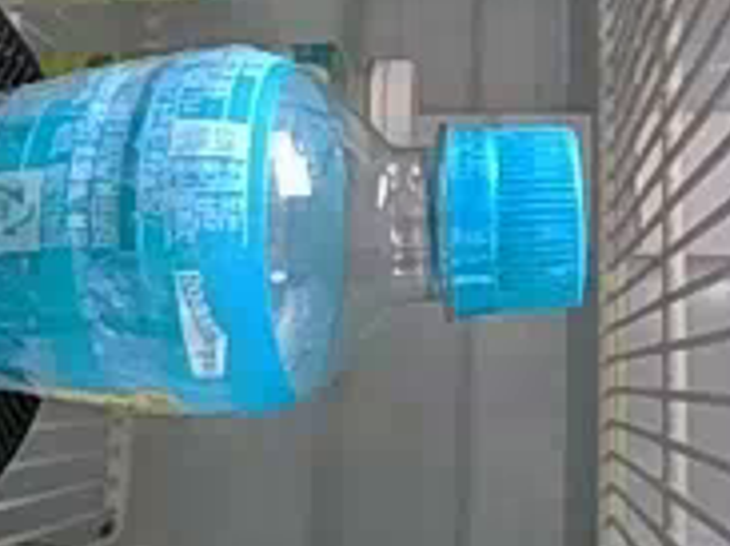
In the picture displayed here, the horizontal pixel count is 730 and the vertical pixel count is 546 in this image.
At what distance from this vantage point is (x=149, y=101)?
13.0 cm

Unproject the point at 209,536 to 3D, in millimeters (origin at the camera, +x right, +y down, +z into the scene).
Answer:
(-93, 155, 513)

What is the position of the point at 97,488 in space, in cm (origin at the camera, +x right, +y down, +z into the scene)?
(-15.7, 12.6, 50.4)

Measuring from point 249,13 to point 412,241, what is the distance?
17.98 inches

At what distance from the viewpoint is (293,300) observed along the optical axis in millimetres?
131

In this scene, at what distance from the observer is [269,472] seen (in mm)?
516

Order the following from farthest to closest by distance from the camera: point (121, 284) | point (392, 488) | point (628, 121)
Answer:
point (392, 488) > point (628, 121) > point (121, 284)

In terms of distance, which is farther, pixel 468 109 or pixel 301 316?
pixel 468 109

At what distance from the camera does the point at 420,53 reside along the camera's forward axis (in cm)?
53.5

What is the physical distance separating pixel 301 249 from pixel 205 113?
0.025 m

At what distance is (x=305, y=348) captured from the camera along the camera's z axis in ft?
0.445

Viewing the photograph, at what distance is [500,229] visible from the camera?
0.140 m

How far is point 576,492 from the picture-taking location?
1.617 feet

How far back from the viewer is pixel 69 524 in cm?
46.0

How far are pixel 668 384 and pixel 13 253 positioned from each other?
25.6 cm

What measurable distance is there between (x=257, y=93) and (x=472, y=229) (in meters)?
0.040

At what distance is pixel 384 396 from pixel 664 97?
0.815ft

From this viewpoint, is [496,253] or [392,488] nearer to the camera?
[496,253]

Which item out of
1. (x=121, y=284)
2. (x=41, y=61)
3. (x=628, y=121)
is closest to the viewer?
(x=121, y=284)

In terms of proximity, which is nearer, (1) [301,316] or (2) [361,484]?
(1) [301,316]

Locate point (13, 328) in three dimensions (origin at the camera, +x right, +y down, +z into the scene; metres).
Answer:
(-0.055, 0.009, 0.133)

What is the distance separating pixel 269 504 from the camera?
1.685ft

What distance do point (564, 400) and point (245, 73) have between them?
0.403 meters
